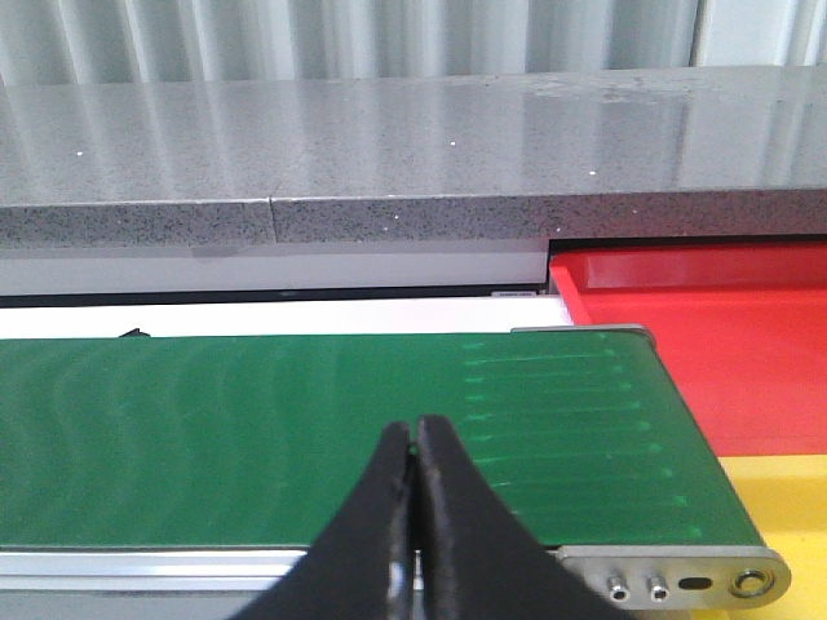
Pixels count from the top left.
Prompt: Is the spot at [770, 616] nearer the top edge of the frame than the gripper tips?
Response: No.

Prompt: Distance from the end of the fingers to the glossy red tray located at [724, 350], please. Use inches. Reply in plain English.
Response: Around 16.2 in, I'd say.

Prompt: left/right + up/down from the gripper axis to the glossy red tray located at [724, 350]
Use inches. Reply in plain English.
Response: Move the gripper 8.7 in to the right and 5.1 in down.

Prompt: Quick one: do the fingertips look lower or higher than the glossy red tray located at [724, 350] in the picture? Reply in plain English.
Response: In the picture, the fingertips appear lower than the glossy red tray located at [724, 350].

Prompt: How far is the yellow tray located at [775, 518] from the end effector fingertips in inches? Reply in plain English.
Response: About 10.9 in.

